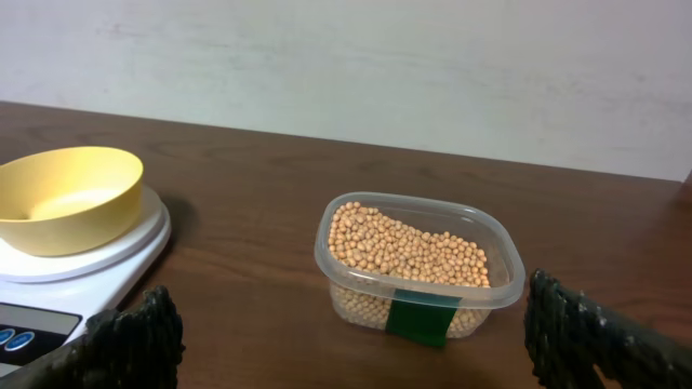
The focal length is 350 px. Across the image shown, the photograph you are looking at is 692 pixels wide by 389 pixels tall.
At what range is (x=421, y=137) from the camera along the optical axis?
2.023 ft

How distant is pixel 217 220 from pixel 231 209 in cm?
2.8

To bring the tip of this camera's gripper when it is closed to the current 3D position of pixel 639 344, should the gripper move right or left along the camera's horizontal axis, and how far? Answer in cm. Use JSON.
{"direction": "right", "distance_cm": 5.2}

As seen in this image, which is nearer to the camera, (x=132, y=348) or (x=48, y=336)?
(x=132, y=348)

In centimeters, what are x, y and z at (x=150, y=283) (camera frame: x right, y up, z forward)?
(-17.2, -8.2, 31.3)

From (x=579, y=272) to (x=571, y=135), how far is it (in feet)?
1.03

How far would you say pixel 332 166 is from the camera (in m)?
0.54

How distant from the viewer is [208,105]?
0.61 meters

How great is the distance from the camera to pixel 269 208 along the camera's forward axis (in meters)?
0.43

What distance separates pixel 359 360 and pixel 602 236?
37.6 cm

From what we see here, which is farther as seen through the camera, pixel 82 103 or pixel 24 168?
pixel 82 103

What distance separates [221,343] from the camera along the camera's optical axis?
27.0cm

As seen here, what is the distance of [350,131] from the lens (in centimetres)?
62.0

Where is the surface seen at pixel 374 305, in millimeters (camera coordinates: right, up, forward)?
(24, -85, 264)

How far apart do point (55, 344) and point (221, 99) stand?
17.84 inches

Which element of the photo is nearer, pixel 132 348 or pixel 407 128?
pixel 132 348

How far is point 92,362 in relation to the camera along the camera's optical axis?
67 mm

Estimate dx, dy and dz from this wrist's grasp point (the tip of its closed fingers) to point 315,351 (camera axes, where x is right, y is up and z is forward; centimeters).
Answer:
(-2.1, -8.8, 17.6)

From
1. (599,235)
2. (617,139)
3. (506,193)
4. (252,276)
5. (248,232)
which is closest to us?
(252,276)

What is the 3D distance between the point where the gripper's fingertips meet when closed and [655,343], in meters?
0.07

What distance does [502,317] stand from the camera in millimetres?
317

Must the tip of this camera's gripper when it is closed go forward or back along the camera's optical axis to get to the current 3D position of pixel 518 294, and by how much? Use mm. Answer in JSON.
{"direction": "forward", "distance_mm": 151}

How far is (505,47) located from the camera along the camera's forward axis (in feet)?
1.74

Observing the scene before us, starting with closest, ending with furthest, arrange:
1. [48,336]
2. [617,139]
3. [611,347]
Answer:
1. [611,347]
2. [48,336]
3. [617,139]

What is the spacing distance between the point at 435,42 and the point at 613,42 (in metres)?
0.26

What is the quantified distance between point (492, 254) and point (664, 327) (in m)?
0.18

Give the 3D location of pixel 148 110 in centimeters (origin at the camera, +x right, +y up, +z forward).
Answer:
(-34.7, 14.7, 62.4)
